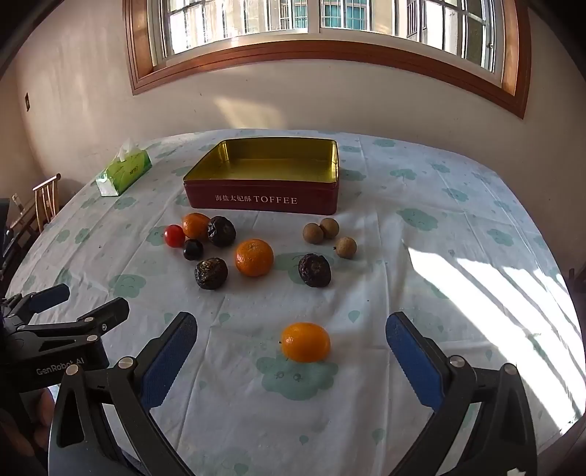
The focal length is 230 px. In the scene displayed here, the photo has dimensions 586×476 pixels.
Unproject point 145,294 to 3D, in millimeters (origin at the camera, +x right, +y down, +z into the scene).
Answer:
(-177, 55, 228)

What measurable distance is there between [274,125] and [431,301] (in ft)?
2.339

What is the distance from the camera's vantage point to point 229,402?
15.3 centimetres

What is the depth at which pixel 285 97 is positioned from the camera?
61.0cm

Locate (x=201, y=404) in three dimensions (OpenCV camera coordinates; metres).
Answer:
(-0.078, 0.135, 0.150)

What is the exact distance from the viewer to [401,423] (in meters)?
0.130

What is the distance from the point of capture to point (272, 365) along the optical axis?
0.178 m

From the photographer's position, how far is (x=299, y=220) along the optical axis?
0.306 m

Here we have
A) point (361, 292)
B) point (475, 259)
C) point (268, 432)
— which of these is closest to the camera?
point (268, 432)

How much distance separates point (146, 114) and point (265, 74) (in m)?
0.580

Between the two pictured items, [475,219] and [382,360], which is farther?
[475,219]

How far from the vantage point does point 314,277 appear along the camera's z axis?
0.222 m

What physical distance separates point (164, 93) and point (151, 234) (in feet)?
2.455

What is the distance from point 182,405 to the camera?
146mm

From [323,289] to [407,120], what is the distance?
2.137 feet

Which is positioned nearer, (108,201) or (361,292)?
(361,292)

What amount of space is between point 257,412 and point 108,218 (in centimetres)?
43.9

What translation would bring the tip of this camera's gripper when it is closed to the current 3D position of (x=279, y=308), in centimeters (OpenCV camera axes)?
(-1.3, 2.3, 8.8)

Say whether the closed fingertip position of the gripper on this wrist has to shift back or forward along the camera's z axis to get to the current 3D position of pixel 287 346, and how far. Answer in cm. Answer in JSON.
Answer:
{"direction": "forward", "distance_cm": 3.8}

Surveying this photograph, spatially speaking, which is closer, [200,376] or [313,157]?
[200,376]

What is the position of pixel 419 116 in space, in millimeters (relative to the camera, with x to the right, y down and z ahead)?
(403, -416, 541)

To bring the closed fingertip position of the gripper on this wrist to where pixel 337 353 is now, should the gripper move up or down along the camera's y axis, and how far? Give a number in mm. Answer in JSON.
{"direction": "down", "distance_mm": 56}

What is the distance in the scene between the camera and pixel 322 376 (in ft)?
0.551

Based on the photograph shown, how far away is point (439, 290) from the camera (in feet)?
0.718

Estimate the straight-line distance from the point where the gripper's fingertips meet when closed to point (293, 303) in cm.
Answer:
9.3

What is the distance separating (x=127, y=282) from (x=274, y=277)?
19.9cm

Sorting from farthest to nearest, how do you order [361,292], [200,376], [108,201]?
1. [108,201]
2. [361,292]
3. [200,376]
